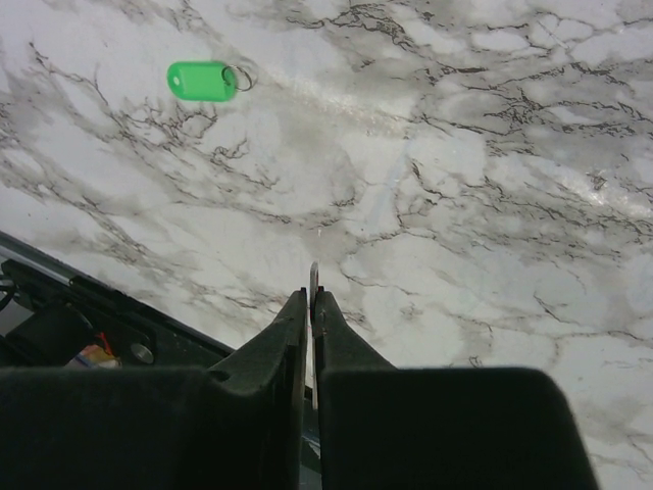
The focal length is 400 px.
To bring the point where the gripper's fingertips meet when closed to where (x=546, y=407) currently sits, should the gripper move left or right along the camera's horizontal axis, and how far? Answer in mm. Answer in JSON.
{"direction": "right", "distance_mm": 24}

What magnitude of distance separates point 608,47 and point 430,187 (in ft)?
0.333

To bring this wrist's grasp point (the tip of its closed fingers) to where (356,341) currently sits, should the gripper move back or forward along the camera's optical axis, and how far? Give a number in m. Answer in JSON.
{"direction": "back", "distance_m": 0.054}

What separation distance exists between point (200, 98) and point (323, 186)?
9.5cm

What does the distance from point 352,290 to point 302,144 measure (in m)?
0.113

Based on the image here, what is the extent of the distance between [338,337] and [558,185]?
17.0 cm

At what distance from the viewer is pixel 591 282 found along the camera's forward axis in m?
0.230

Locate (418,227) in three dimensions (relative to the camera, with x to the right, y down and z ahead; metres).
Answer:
(0.056, -0.012, 0.249)

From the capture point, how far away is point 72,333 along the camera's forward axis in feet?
1.378

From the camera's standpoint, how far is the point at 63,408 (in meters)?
0.032

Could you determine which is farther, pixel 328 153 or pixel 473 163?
pixel 328 153

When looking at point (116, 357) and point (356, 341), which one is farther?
point (116, 357)

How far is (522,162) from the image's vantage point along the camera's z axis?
0.682 feet

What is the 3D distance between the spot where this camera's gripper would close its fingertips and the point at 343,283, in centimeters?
14.8

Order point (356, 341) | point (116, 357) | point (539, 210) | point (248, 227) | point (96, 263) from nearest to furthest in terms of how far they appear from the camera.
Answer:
point (356, 341), point (539, 210), point (248, 227), point (96, 263), point (116, 357)

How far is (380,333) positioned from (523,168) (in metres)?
0.161

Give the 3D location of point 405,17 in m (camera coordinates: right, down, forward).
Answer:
(0.037, -0.110, 0.191)

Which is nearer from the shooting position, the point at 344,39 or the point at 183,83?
the point at 344,39

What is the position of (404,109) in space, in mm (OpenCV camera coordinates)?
(40, -74, 214)

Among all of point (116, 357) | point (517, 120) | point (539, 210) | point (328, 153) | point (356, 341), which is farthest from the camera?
point (116, 357)

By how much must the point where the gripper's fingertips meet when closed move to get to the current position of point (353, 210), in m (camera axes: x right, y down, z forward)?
(0.022, -0.043, 0.110)

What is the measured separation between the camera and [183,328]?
0.406m

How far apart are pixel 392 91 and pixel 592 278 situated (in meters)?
0.156

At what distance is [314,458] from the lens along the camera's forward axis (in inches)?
17.69

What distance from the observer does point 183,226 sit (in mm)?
322

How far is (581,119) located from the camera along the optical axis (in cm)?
18.8

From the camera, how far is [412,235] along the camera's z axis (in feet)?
0.832
